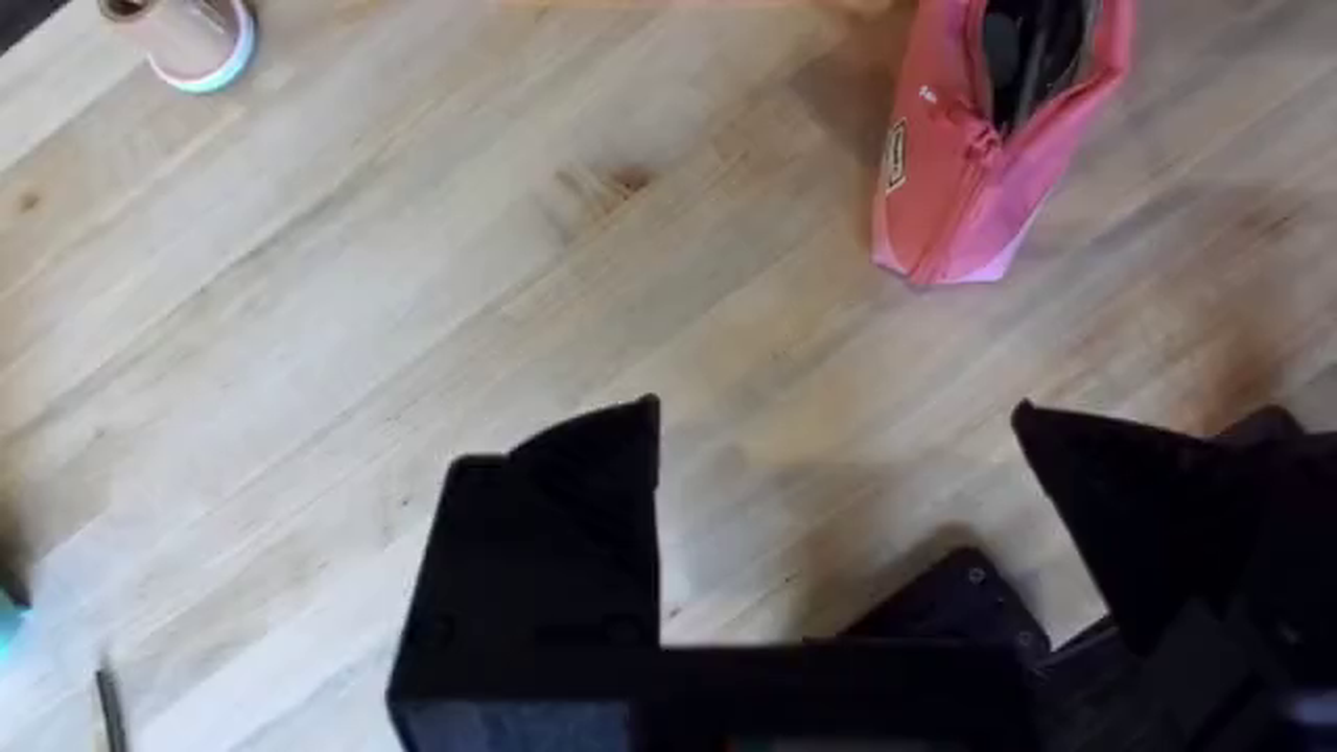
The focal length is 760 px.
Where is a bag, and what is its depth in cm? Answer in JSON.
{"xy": [1014, 69], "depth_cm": 43.4}
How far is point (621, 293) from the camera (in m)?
0.481
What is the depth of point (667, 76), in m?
0.497
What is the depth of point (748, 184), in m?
0.477
